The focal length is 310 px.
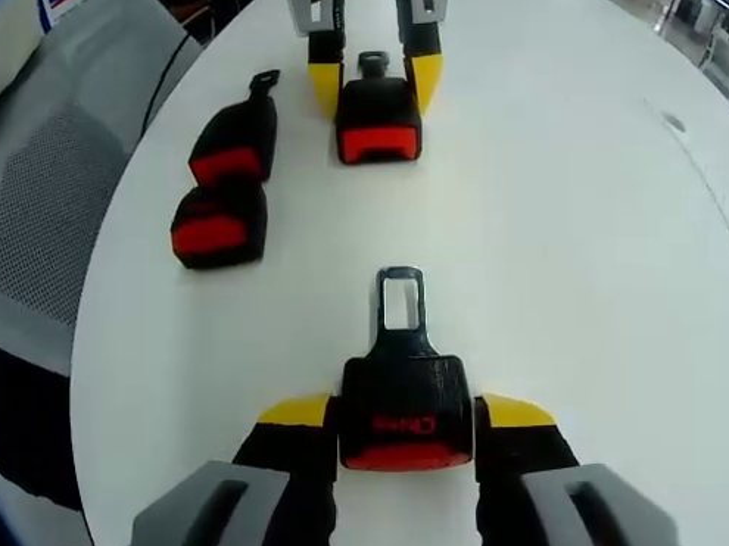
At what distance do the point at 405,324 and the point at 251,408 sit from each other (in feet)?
0.28

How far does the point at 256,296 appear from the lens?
0.515ft

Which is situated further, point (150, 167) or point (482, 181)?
point (150, 167)

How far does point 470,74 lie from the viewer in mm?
241

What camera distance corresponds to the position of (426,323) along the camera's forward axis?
0.14 metres

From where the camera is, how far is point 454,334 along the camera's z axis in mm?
142

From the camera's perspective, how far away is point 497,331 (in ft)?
0.46

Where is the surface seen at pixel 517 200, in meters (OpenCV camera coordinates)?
(0.095, -0.045, 0.174)

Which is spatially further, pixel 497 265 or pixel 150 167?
pixel 150 167

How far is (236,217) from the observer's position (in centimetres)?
14.4

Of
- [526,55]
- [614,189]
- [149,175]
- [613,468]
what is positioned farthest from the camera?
[526,55]

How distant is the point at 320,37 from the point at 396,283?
0.521 ft

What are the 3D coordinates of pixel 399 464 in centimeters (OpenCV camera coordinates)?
(1.2, 7.3, 10.2)

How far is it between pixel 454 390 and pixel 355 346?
51 millimetres

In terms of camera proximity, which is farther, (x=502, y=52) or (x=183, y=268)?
(x=502, y=52)

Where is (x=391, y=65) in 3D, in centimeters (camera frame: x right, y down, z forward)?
(2.0, -19.3, 24.4)

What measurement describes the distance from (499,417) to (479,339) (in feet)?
0.19

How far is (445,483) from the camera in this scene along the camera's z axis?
0.11 m

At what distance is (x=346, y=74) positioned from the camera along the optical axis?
243 mm

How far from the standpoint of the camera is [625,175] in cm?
18.3

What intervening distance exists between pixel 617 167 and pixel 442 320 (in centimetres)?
21.2

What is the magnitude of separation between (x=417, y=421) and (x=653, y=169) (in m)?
0.31

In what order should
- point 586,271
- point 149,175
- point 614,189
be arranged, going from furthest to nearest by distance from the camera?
point 149,175, point 614,189, point 586,271
